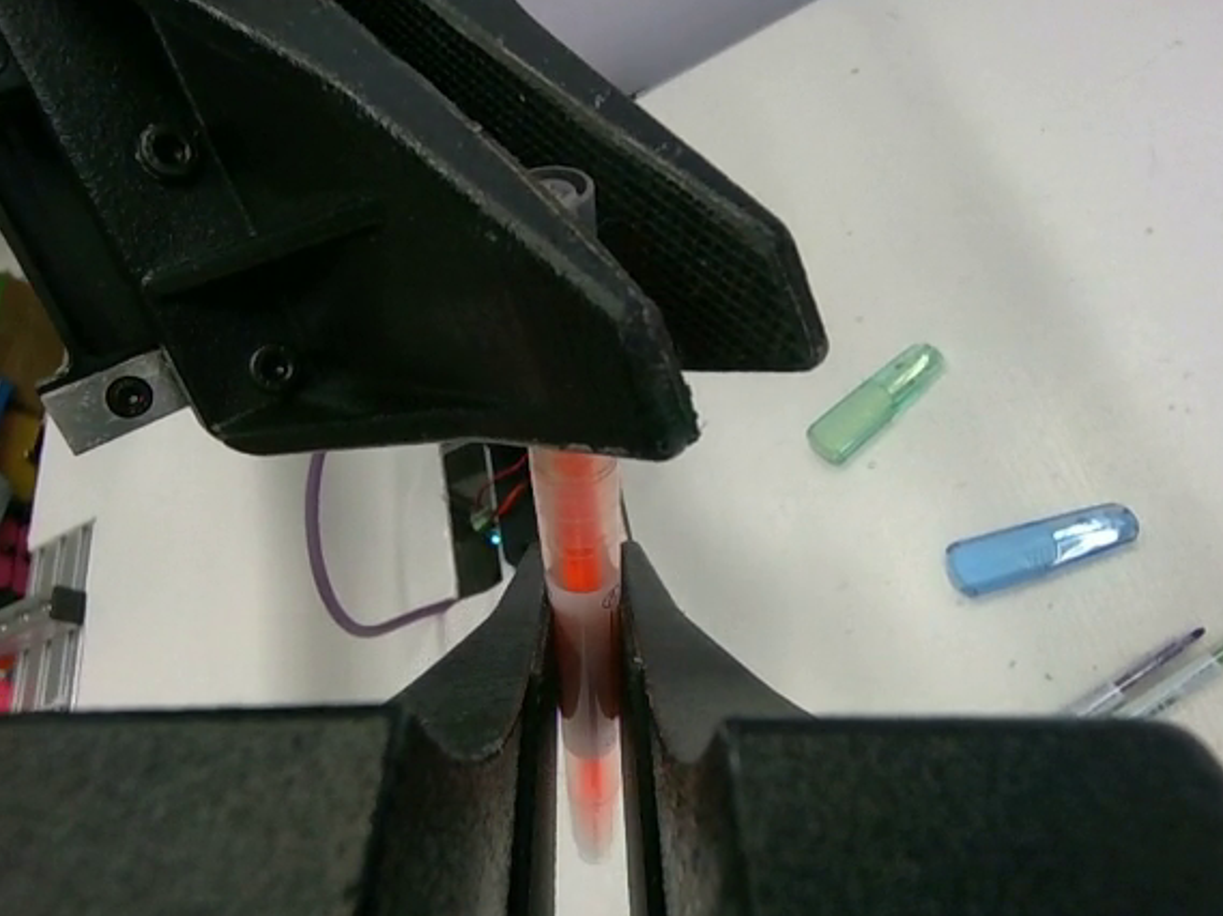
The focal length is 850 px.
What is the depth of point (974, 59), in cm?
52.9
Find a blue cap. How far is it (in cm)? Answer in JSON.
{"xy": [1043, 549], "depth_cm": 39.7}
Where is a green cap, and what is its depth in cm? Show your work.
Pixel: (875, 403)
Edge pixels: (818, 452), (935, 348)
Apparent size = sqrt((935 - 818)^2 + (452 - 348)^2) = 157 px
Real size ≈ 8.5 cm
Depth = focal length * real size / apparent size = 850 * 8.5 / 157 = 46.0 cm
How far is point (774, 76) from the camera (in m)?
0.598
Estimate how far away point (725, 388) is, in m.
0.523
